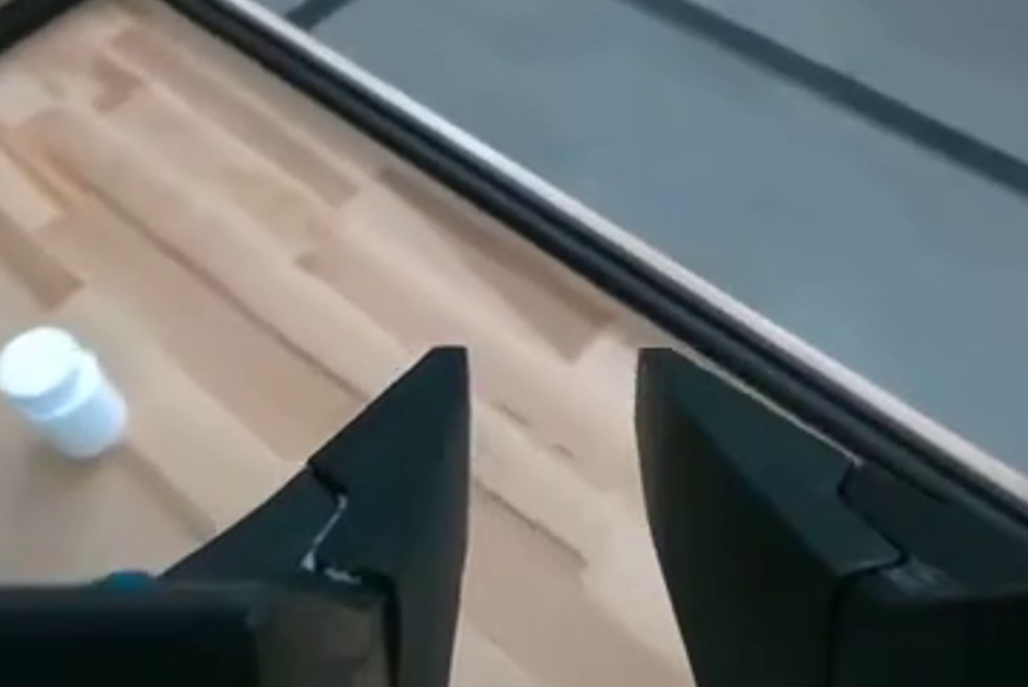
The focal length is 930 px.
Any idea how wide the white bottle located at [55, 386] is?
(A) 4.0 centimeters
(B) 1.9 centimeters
(A) 4.0 centimeters

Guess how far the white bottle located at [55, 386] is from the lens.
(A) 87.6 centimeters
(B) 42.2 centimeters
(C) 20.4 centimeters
(B) 42.2 centimeters

